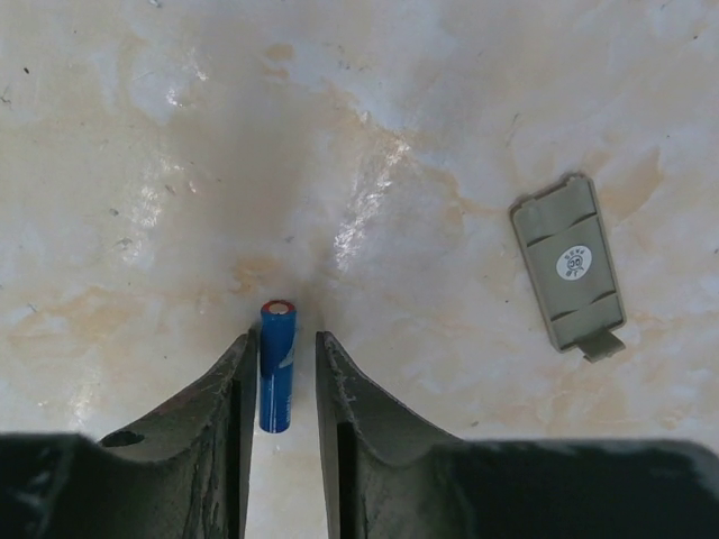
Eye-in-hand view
gripper opening for the grey battery cover @ column 567, row 274: 25 millimetres
the grey battery cover @ column 567, row 274 depth (from camera): 148 millimetres
spatial distance the blue battery @ column 276, row 365 to the grey battery cover @ column 567, row 274: 93 millimetres
measured depth of the blue battery @ column 276, row 365: 147 millimetres
